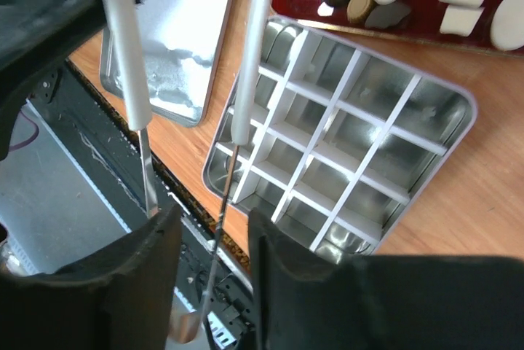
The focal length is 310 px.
Input: Should an alarm that triggers when the chocolate at (458, 14) is left of the gripper in the camera view stay silent?
Output: yes
Input: Sliding the divided tin at (350, 146) straight sideways out of the frame, which way is the longer trip, left or right?
Output: left
